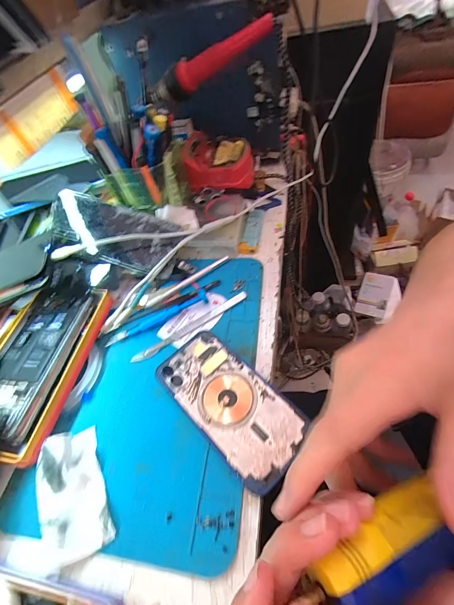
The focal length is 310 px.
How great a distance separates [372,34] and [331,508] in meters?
0.749

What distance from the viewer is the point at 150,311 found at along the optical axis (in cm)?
33.5

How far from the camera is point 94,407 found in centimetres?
28.5

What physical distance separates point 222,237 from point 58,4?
0.291 m

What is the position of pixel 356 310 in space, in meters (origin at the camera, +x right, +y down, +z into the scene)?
(0.505, 0.030, 1.195)

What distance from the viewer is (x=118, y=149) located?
334mm

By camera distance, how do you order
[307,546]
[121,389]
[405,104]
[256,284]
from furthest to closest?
[405,104] → [256,284] → [121,389] → [307,546]

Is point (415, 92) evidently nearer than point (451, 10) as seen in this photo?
Yes

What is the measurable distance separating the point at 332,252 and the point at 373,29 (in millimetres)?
570

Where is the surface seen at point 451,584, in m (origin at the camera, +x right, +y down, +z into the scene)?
(0.109, 0.137, 0.149)

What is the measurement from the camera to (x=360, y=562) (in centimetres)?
13.1

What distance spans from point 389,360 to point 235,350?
0.157m

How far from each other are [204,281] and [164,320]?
0.070 m

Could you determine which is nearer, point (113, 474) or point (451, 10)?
point (113, 474)

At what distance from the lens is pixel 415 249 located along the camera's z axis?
1.310 metres

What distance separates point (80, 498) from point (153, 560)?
0.235 ft

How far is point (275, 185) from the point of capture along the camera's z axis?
0.476 metres

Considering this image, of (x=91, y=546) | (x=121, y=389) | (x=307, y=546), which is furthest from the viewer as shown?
(x=121, y=389)

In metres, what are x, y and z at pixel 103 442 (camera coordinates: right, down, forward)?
(-0.106, 0.121, 0.264)

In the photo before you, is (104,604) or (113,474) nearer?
(104,604)

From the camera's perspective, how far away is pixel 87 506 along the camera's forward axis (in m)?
0.233

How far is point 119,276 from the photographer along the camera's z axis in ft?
1.226

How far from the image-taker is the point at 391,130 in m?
1.576
